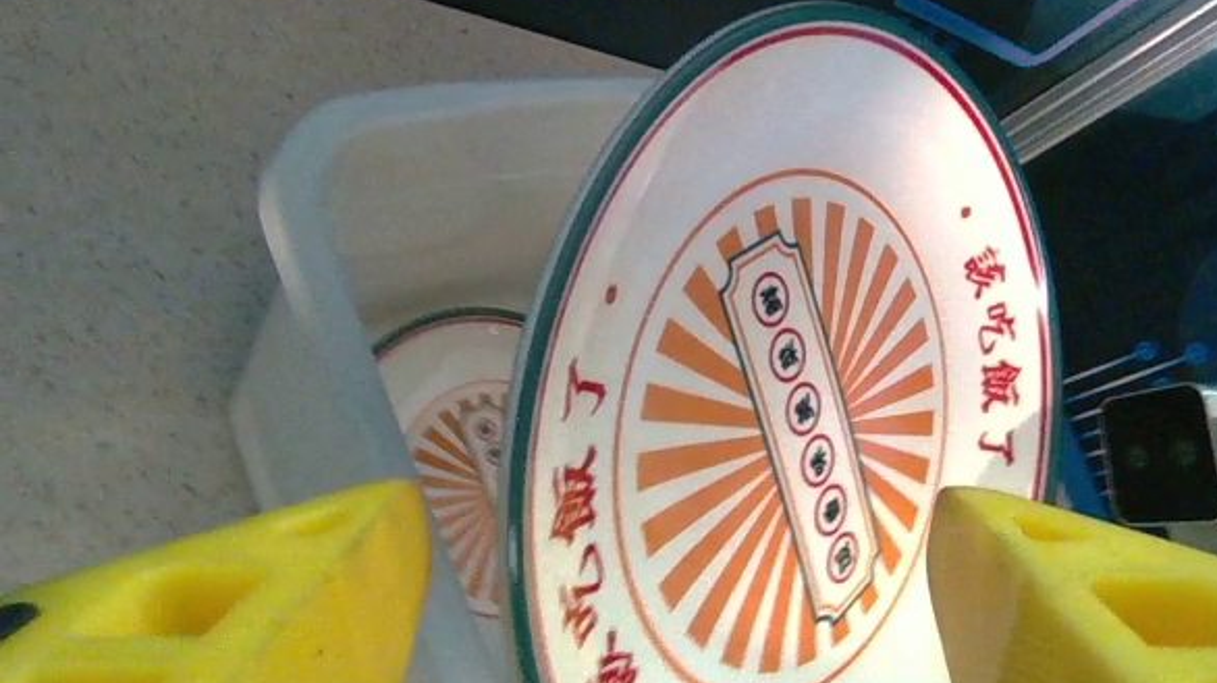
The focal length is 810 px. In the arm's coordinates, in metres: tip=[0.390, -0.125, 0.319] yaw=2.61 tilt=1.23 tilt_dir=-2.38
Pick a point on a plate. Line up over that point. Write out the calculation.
Plate: pixel (792, 333)
Going straight down, the gripper lands at: (540, 587)
Gap right in the image ≈ 0.051 m
Gap up in the image ≈ 0.058 m
Image right, in the arm's axes = (cos(yaw), sin(yaw)) = (cos(2.61), sin(2.61)) = (-0.862, 0.507)
Image up, in the arm's axes = (-sin(yaw), cos(yaw)) = (-0.507, -0.862)
Move = gap right × image right + gap up × image up = 0.051 × (-0.862, 0.507) + 0.058 × (-0.507, -0.862) = (-0.073, -0.024) m
Target = tip + move = (0.390, -0.125) + (-0.073, -0.024) = (0.317, -0.149) m
Distance to move = √((-0.073)² + (-0.024)²) = 0.077 m
Lined up before moving (within 0.02 m)? 0.077 ≥ 0.02, so no
